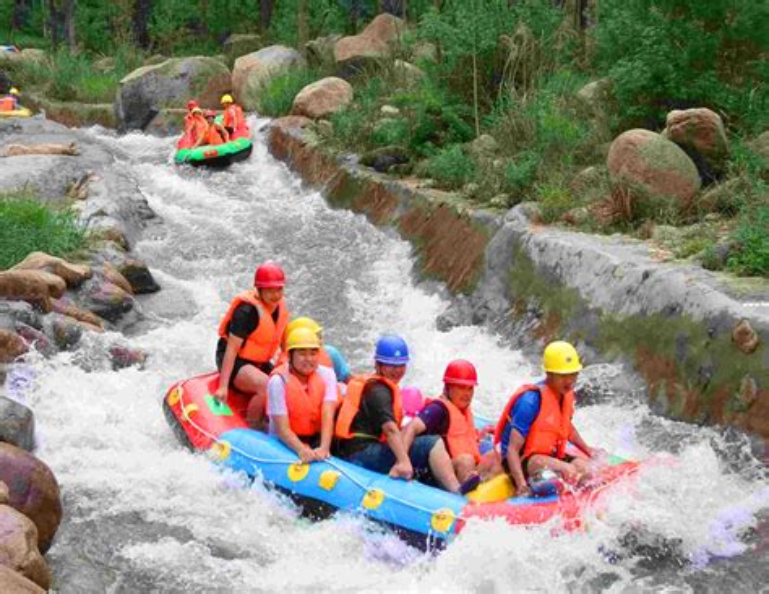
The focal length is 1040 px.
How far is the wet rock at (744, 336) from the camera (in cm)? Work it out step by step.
Edge pixels: (735, 325), (756, 350)
True span ≈ 19.9 cm
Span in pixels = √((756 - 735)² + (350 - 325)²) = 33 px
Distance = focal length · true span / span in pixels = 1040 · 19.9 / 33 = 627.2 cm
